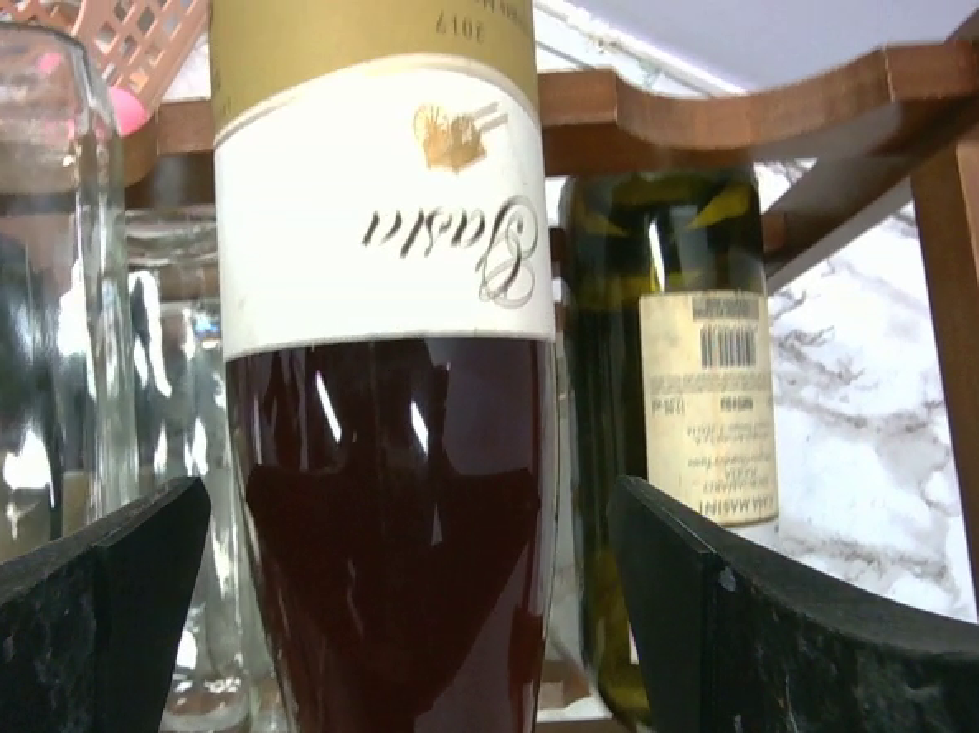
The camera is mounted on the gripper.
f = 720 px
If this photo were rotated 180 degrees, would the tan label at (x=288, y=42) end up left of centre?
no
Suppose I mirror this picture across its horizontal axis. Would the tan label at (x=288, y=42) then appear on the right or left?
left
